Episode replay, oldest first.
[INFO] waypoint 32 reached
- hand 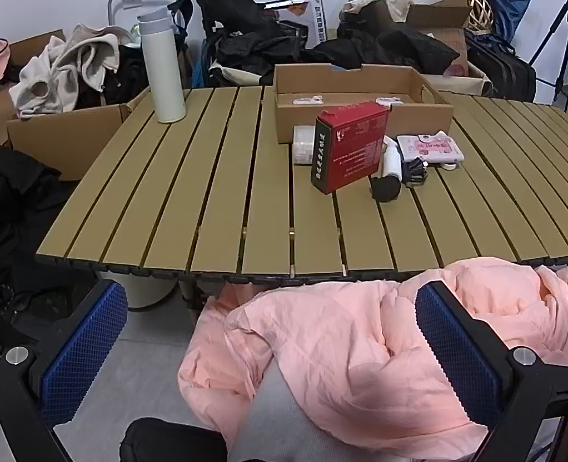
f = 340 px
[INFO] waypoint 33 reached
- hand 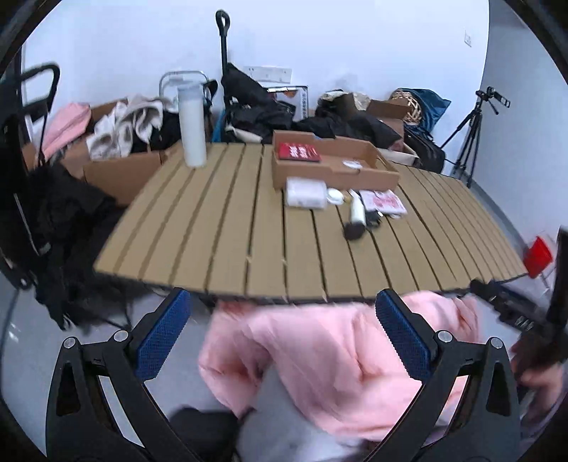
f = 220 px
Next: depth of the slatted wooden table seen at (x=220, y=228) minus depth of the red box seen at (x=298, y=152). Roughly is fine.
around -0.17 metres
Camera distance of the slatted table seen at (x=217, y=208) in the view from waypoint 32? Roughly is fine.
around 0.44 metres
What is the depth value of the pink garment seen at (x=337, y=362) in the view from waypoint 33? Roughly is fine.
around 0.19 metres
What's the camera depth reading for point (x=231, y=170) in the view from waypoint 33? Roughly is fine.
around 0.53 metres
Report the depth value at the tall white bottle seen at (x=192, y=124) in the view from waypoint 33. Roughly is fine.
around 0.45 metres
